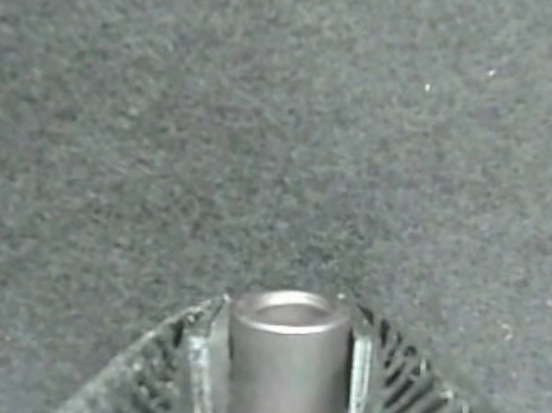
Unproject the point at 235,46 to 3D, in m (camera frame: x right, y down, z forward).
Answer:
(-0.007, -0.028, 0.133)

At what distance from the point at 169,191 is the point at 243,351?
0.113 ft

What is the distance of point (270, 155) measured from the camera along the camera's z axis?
0.137 m

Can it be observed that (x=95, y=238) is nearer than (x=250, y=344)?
No

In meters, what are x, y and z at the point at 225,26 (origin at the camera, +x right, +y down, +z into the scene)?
(-0.009, -0.031, 0.132)

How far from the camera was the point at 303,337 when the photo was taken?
117 mm

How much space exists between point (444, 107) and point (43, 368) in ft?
0.290

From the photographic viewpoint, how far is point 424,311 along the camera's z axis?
141 mm

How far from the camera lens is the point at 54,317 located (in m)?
0.145

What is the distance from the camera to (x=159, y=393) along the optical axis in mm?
106

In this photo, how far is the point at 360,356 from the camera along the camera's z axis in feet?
0.394

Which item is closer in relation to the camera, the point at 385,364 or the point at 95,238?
the point at 385,364

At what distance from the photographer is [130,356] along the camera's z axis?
4.45 inches

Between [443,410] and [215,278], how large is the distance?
0.054m

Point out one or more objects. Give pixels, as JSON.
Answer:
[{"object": "black fuzzy cloth", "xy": [449, 53]}]

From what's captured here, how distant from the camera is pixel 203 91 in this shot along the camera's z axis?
5.31 inches

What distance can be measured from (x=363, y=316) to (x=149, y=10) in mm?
64
